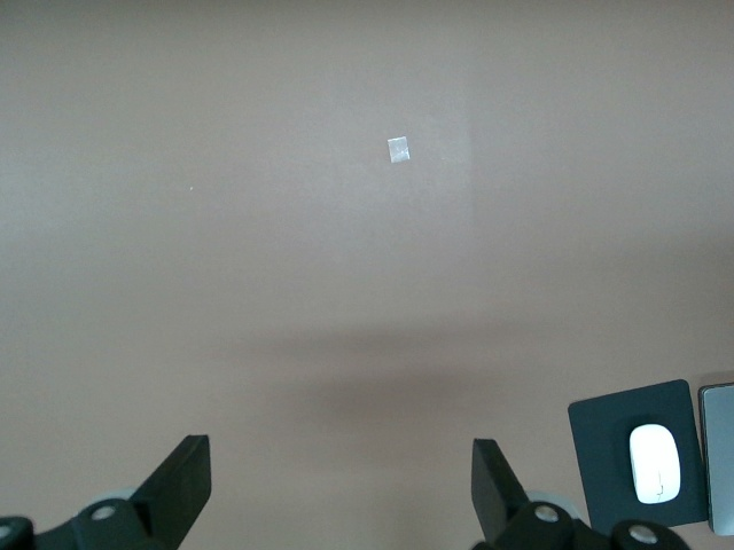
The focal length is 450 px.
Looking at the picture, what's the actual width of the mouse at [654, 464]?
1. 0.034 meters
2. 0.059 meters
2.
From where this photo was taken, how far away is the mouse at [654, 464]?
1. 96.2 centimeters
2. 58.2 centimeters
2.
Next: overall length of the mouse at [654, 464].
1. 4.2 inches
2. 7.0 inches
1.
